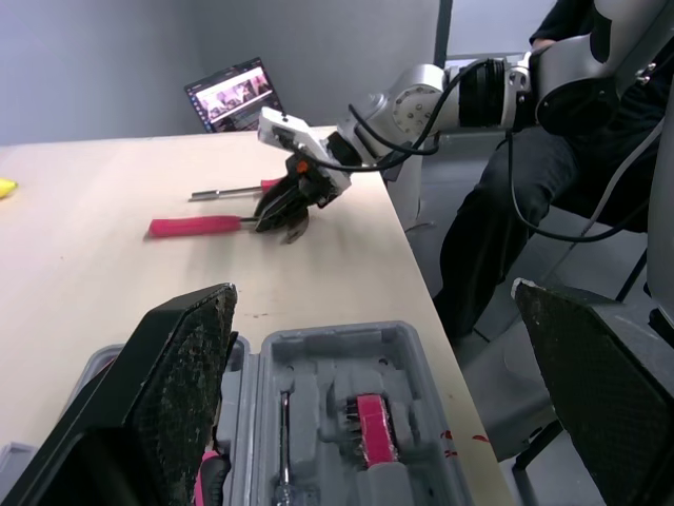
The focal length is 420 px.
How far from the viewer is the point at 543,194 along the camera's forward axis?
2.980 ft

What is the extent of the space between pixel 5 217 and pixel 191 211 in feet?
0.796

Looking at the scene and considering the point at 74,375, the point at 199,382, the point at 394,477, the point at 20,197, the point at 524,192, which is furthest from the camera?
the point at 524,192

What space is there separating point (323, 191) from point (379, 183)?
0.125 m

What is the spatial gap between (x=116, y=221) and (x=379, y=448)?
0.413 meters

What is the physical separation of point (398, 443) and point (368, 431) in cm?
2.0

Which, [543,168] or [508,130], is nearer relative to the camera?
[508,130]

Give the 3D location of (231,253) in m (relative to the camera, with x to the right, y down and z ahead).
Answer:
(-0.115, -0.007, 0.432)

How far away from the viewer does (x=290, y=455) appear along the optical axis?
245mm

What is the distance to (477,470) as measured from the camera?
0.250 m

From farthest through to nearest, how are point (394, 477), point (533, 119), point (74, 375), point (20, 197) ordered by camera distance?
point (20, 197), point (533, 119), point (74, 375), point (394, 477)

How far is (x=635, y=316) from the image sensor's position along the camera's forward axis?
0.239 feet

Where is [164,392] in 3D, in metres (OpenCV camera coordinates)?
(-0.027, 0.020, 0.064)

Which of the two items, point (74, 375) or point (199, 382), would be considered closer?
point (199, 382)

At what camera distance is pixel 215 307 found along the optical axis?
0.291 ft

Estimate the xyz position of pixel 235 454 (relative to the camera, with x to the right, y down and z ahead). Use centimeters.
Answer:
(-6.2, 11.3, 24.2)

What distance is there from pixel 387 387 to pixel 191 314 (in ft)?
0.751

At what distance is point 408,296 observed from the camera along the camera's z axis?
1.221ft

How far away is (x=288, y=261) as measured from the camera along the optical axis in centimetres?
41.7

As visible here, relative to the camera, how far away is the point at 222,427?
255 mm

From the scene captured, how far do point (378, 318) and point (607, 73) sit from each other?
0.260 meters

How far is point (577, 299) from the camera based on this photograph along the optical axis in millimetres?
81

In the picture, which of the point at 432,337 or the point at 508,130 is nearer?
the point at 432,337
